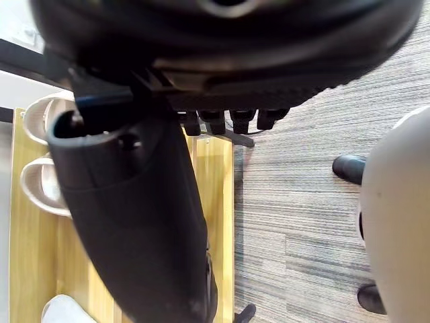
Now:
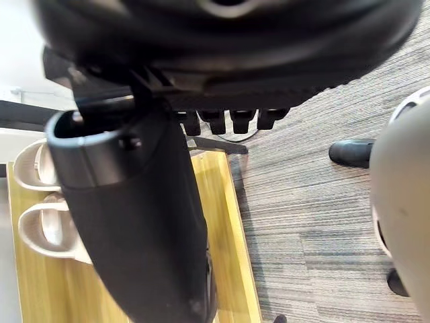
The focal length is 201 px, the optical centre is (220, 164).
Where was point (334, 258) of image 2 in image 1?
[313, 263]
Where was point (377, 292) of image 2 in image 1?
[345, 302]
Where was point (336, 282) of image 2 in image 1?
[310, 285]
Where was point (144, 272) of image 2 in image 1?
on the gripper
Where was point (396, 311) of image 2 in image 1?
[359, 322]
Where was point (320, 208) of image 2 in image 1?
[311, 215]
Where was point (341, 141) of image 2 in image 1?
[347, 155]
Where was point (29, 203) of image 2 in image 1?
[31, 153]
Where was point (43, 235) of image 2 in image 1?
[41, 188]
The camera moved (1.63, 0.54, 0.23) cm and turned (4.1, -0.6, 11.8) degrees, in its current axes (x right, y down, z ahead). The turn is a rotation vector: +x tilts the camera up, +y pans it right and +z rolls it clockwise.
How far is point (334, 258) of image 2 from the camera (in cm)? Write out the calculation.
Same point in image 1: (313, 263)
Lens distortion: small
Without the rotation = (313, 263) rotated by (-4.1, 0.6, -11.8) degrees = (340, 259)
Shift in x = 340 - 334 = 6 px, too small to triangulate
Depth by eye ≈ 52.4 cm
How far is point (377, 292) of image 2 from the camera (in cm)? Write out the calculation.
Same point in image 1: (345, 302)
Lens distortion: small
Without the rotation = (345, 302) rotated by (-4.1, 0.6, -11.8) degrees = (383, 294)
Shift in x = 383 - 377 = 6 px, too small to triangulate
Depth by eye ≈ 47.2 cm
